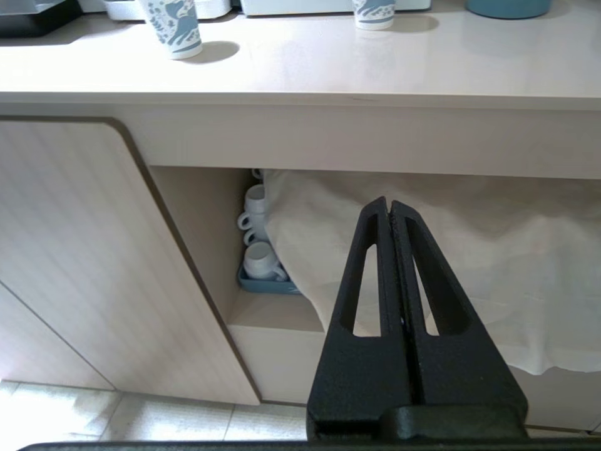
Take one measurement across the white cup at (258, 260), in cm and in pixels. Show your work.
Physical size ≈ 7.9 cm
Edges: (250, 245), (269, 279)
Size in the image = sqrt((269 - 250)^2 + (279 - 245)^2) = 39 px
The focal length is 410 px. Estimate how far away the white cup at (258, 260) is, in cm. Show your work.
Depth = focal length * physical size / size in the image = 410 * 7.9 / 39 = 83.1 cm
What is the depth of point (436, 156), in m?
0.470
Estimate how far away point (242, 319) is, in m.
0.809
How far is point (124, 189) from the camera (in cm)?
55.0
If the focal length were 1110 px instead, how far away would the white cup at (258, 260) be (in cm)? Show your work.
Depth = focal length * physical size / size in the image = 1110 * 7.9 / 39 = 224.8 cm
